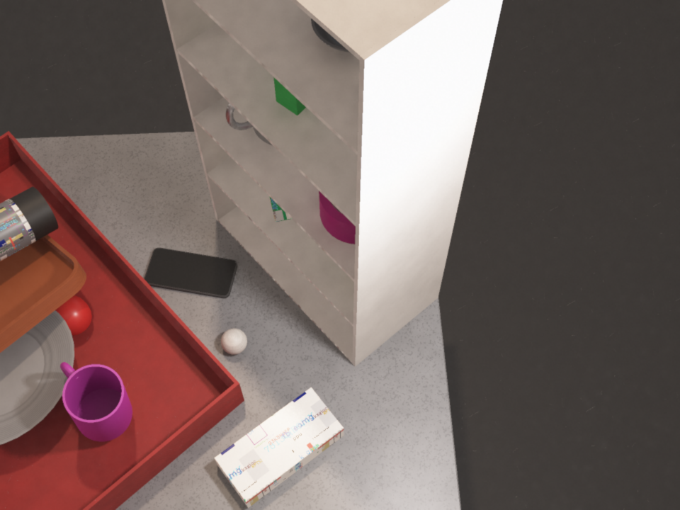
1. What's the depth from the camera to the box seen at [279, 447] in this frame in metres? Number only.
1.28
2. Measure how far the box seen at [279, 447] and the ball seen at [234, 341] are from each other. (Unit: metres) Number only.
0.18
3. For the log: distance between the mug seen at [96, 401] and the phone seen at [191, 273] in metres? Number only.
0.26
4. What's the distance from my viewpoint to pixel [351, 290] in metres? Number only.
1.27
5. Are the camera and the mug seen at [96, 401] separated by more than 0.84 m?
yes
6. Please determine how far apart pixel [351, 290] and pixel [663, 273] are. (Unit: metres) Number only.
1.39
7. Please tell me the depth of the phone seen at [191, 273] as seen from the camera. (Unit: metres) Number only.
1.44
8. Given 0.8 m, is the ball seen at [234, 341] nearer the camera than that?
no
